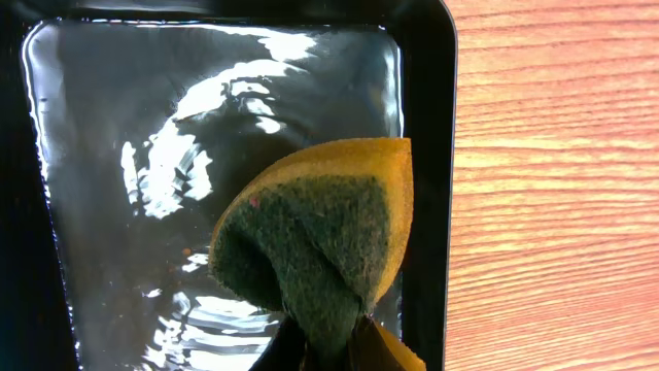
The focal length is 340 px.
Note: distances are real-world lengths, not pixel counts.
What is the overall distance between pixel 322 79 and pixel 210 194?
0.263ft

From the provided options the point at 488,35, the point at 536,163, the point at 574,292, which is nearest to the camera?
the point at 488,35

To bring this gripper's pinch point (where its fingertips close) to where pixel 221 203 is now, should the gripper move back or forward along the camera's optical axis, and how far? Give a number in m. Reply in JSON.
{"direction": "forward", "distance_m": 0.074}

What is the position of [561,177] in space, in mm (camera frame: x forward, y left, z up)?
(214, -152, 4)

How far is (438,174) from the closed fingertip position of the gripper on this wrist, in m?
0.09

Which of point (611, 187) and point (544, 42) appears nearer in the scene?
point (544, 42)

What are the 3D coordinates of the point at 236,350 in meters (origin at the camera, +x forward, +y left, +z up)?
(0.185, 0.050, -0.093)

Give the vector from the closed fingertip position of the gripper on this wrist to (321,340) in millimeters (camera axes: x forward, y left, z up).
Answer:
(-25, 1, 2)

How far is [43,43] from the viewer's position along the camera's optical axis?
0.460ft

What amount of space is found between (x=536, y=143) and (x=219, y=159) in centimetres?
18.7

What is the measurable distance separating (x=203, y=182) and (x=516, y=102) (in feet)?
0.60

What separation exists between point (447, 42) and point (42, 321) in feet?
0.72

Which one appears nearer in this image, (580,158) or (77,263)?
(77,263)

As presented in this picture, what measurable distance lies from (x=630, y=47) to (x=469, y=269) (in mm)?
171

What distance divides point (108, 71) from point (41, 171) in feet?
0.18

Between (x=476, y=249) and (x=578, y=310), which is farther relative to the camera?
(x=578, y=310)

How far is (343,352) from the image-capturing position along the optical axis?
6.9cm

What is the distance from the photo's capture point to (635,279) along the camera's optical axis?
0.24 meters

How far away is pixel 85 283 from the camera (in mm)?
162

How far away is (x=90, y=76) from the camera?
0.15 meters

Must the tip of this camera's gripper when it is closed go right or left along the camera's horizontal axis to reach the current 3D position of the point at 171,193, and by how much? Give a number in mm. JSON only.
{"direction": "left", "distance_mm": 76}

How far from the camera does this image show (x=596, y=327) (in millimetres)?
243

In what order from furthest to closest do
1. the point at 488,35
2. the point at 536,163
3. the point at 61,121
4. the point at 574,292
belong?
the point at 574,292 → the point at 536,163 → the point at 488,35 → the point at 61,121

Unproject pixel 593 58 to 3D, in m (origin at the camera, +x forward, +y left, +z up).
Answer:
(0.203, -0.164, 0.077)

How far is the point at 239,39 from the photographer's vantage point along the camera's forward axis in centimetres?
15.6

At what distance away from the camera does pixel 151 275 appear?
0.551 ft

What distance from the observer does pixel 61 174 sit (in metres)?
0.15
